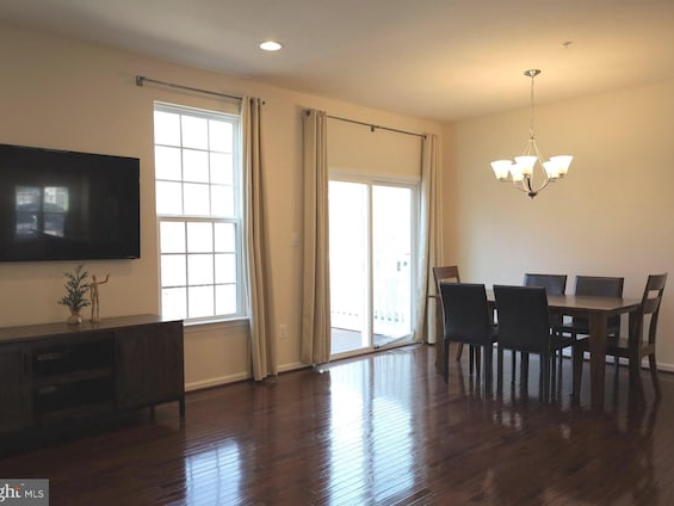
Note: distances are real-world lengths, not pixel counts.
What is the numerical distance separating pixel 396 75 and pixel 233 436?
11.1 feet

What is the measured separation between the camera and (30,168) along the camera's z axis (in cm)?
365

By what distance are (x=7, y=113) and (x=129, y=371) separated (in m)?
1.97

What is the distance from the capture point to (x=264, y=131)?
4.98 metres

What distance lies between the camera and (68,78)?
389 cm

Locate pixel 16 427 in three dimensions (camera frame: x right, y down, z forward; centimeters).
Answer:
(-194, 106, 318)

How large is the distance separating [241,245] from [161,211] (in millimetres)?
765

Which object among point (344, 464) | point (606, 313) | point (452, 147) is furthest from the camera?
point (452, 147)

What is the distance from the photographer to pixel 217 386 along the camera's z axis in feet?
15.3

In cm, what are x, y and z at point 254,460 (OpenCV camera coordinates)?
(-49, 123, 309)

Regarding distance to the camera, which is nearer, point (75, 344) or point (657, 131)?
point (75, 344)

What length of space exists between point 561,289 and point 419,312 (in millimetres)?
1878

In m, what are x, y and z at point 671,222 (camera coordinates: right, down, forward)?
(3.24, -0.30, 4.96)

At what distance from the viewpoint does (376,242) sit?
6.25 metres

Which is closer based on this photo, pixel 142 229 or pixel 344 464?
pixel 344 464

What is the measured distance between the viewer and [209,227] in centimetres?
473

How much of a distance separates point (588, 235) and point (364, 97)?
2842mm

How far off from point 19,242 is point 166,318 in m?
1.11

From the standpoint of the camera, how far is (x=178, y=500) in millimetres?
2620

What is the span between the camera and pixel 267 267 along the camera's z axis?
4883 millimetres

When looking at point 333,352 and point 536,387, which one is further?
point 333,352

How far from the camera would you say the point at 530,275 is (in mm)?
5371

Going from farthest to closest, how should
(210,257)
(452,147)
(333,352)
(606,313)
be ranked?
(452,147) → (333,352) → (210,257) → (606,313)
